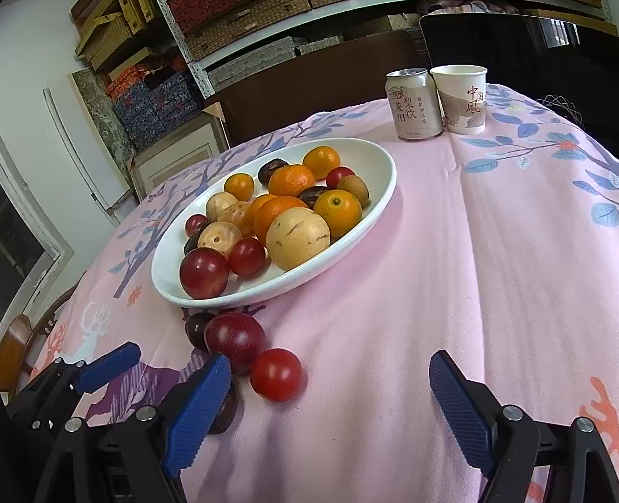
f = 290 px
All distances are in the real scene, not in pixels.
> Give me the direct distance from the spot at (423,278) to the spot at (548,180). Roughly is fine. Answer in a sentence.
A straight line from the spot at (423,278) to the spot at (548,180) would be 154 millimeters long.
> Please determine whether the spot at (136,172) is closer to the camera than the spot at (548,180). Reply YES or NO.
NO
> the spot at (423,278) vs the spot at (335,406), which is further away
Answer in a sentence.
Comparing the spot at (423,278) with the spot at (335,406), the object at greater depth is the spot at (423,278).
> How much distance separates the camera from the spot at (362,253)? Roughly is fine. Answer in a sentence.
The estimated depth of the spot at (362,253) from the camera is 213 millimeters.
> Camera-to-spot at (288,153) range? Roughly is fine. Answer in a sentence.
From the viewpoint of this photo, the spot at (288,153) is 361 millimeters away.
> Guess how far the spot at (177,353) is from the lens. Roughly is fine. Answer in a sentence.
The picture puts the spot at (177,353) at a depth of 209 millimeters.
